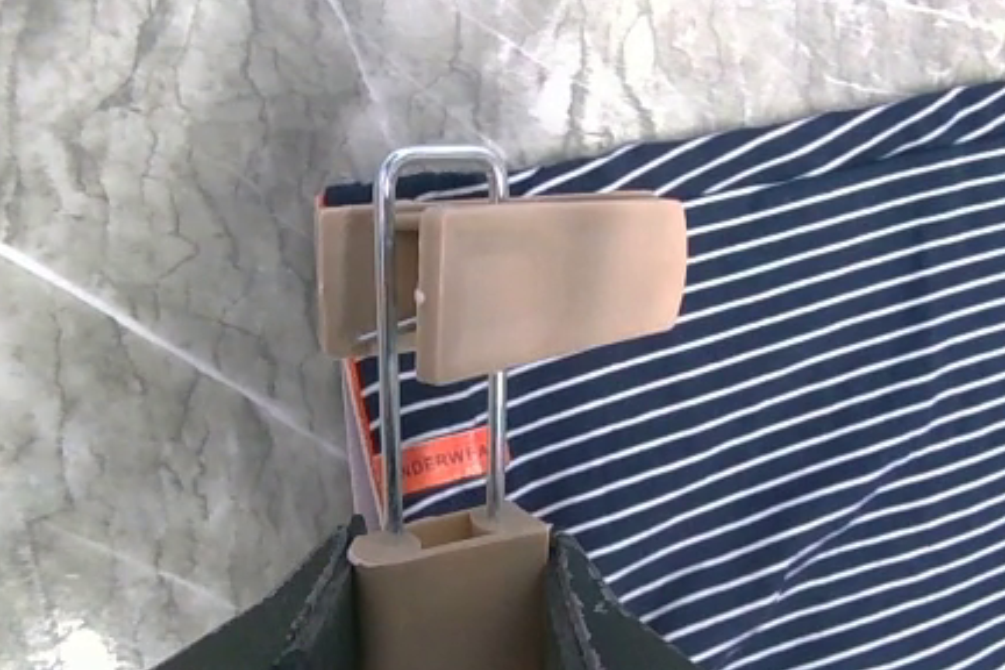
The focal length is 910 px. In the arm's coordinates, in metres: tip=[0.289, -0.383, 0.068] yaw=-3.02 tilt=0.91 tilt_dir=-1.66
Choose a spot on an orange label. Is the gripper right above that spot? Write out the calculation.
Orange label: pixel (450, 459)
Spot straight below the gripper: (460, 551)
Gap right in the image ≈ 0.008 m
Gap up in the image ≈ 0.014 m
Image right, in the arm's axes = (cos(yaw), sin(yaw)) = (cos(-3.02), sin(-3.02)) = (-0.993, -0.121)
Image up, in the arm's axes = (-sin(yaw), cos(yaw)) = (0.121, -0.993)
Move = gap right × image right + gap up × image up = 0.008 × (-0.993, -0.121) + 0.014 × (0.121, -0.993) = (-0.006, -0.015) m
New position = tip + move = (0.289, -0.383) + (-0.006, -0.015) = (0.283, -0.398) m
Length of the move = √((-0.006)² + (-0.015)²) = 0.016 m
Lined up (within 0.02 m)? 0.016 < 0.02, so yes
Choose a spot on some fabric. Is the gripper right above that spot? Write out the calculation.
Fabric: pixel (901, 485)
Spot straight below the gripper: (460, 551)
Gap right in the image ≈ 0.127 m
Gap up in the image ≈ 0.008 m
Image right, in the arm's axes = (cos(yaw), sin(yaw)) = (cos(-3.02), sin(-3.02)) = (-0.993, -0.121)
Image up, in the arm's axes = (-sin(yaw), cos(yaw)) = (0.121, -0.993)
Move = gap right × image right + gap up × image up = 0.127 × (-0.993, -0.121) + 0.008 × (0.121, -0.993) = (-0.125, -0.023) m
New position = tip + move = (0.289, -0.383) + (-0.125, -0.023) = (0.164, -0.406) m
Length of the move = √((-0.125)² + (-0.023)²) = 0.127 m
Lined up (within 0.02 m)? 0.127 ≥ 0.02, so no
